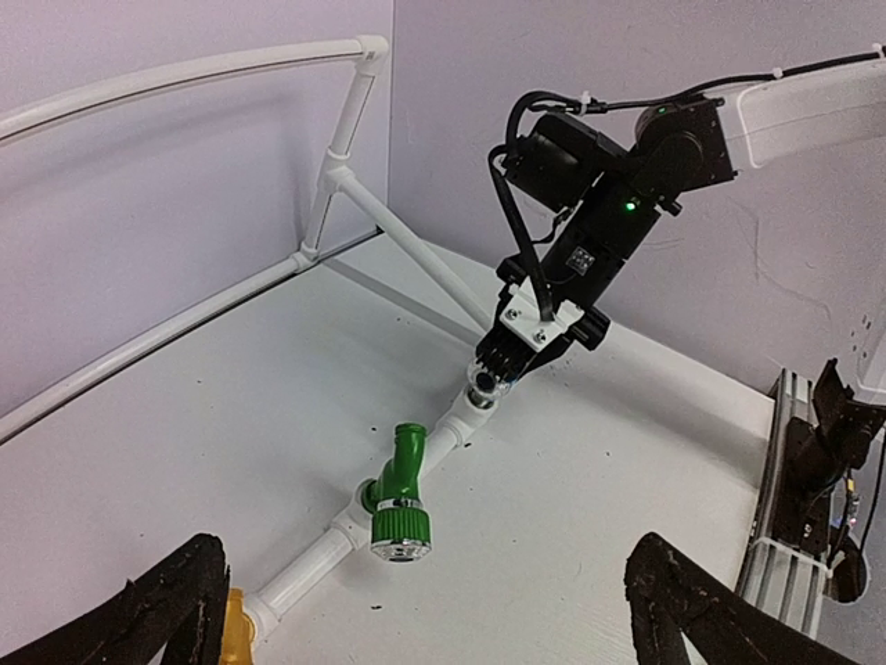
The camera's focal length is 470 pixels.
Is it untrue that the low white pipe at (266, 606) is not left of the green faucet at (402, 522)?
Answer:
Yes.
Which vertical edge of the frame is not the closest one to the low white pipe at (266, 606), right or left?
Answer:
Right.
